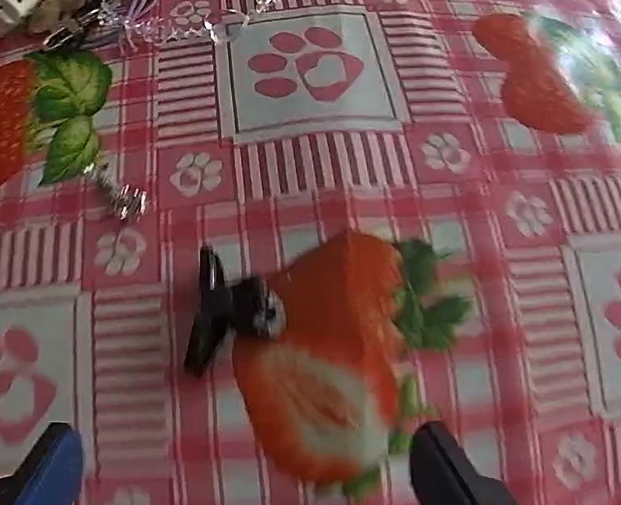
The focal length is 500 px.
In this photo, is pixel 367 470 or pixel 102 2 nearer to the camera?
pixel 367 470

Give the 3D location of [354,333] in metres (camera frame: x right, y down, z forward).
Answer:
(0.015, 0.027, 0.166)

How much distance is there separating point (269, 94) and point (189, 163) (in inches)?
1.77

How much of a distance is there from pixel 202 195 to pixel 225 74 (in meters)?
0.059

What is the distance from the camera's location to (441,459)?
0.314 feet

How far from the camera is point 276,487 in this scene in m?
0.148

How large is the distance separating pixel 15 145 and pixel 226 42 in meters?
0.105

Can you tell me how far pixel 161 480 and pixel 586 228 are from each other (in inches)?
7.41

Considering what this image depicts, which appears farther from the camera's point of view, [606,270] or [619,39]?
[619,39]

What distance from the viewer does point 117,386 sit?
0.515 feet

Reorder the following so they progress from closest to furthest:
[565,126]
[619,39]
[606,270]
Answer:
[606,270] → [565,126] → [619,39]

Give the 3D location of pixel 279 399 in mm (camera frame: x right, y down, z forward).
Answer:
(-10, 48, 158)

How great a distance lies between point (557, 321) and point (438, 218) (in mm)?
60

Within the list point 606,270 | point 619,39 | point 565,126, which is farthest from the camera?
point 619,39

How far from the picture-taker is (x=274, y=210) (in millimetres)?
182

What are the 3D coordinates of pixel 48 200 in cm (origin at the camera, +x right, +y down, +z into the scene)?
(-10.3, -2.3, 18.1)

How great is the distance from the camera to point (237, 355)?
163 millimetres

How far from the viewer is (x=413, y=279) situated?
6.87 inches

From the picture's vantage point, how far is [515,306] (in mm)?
173

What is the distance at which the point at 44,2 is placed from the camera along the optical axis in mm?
210

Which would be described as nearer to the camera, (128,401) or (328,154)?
(128,401)

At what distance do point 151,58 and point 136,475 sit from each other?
0.174m

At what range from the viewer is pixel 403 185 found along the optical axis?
0.188 meters
